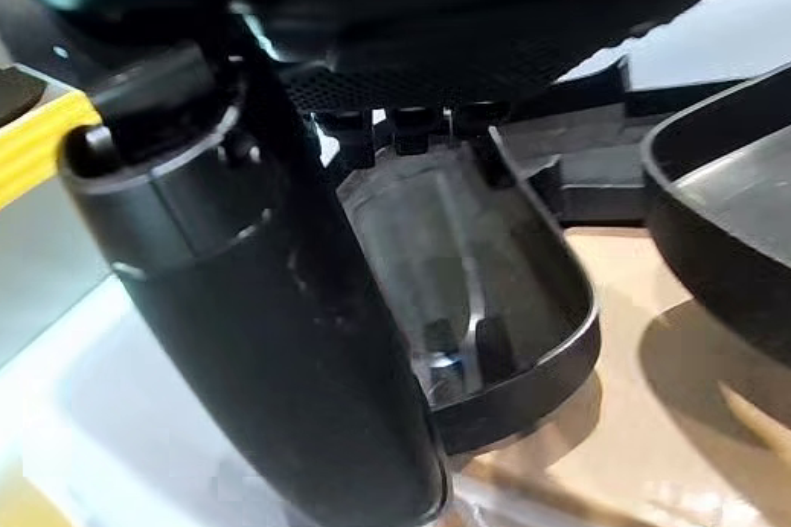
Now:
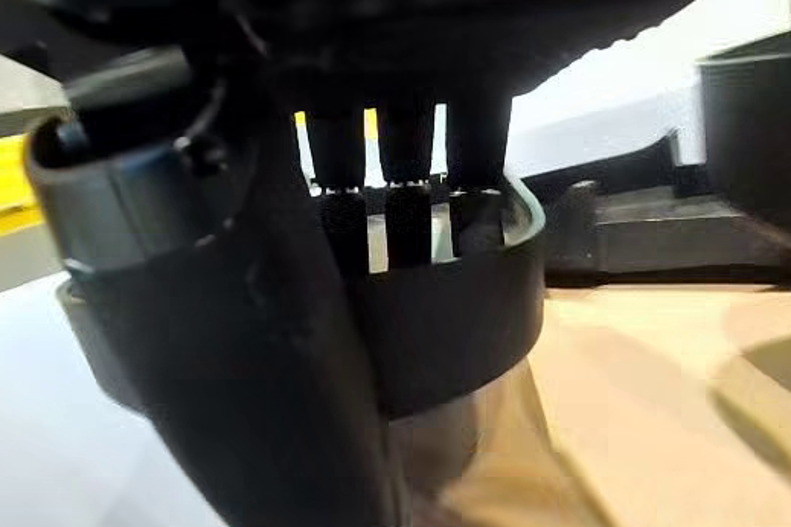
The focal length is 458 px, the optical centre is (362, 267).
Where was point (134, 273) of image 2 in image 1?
on the gripper
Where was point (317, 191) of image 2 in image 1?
hidden
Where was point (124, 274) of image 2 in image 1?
on the gripper
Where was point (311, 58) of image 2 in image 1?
on the gripper
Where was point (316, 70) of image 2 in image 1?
on the gripper
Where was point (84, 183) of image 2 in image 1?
on the gripper
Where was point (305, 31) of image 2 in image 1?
on the gripper
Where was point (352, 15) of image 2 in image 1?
on the gripper
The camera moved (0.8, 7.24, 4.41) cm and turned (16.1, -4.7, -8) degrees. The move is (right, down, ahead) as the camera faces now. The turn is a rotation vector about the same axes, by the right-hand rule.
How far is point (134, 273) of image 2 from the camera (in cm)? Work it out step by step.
In image 1: it moves with the camera, so can't triangulate
Depth by eye ~ 5.8 cm
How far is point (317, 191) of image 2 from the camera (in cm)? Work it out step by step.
In image 1: hidden, so can't triangulate
Depth by eye ~ 11.7 cm
